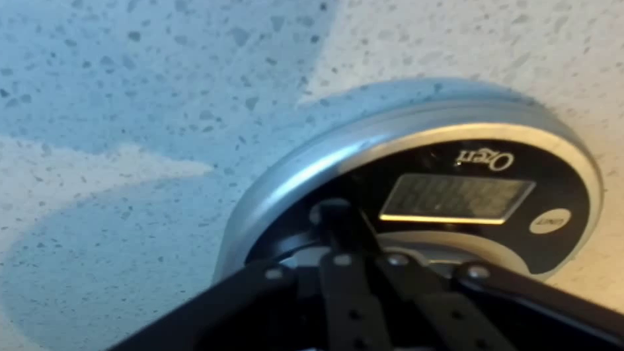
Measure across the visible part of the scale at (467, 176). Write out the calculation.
Real span ~ 12.9 cm
Edges: (248, 190), (602, 188)
Span in pixels = sqrt((602 - 248)**2 + (190 - 188)**2) = 354 px
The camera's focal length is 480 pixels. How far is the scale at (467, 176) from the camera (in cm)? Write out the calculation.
Depth = focal length * real span / span in pixels = 480 * 12.9 / 354 = 17.5 cm
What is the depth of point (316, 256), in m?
0.18
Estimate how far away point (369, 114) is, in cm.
16.1
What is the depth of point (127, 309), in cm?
25.3
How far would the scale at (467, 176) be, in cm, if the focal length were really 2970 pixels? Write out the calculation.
Depth = focal length * real span / span in pixels = 2970 * 12.9 / 354 = 108.2 cm
